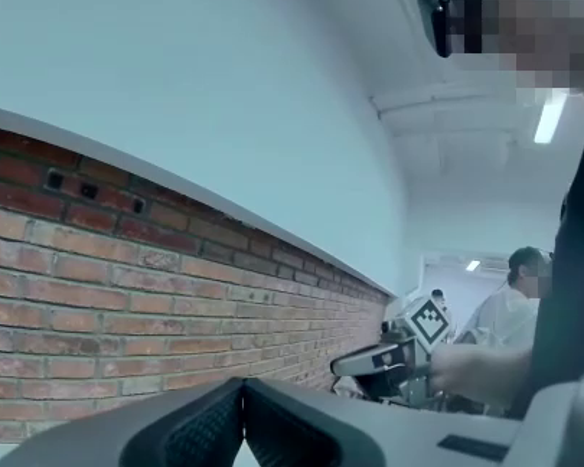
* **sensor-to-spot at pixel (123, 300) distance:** 0.39 m.
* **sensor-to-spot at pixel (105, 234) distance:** 0.37 m.
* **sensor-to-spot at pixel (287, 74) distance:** 0.76 m.
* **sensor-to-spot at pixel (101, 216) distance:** 0.37 m.
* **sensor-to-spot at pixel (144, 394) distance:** 0.39 m.
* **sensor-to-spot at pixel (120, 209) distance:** 0.41 m.
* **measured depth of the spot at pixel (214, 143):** 0.48 m.
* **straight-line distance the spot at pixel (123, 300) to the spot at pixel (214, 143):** 0.43 m.
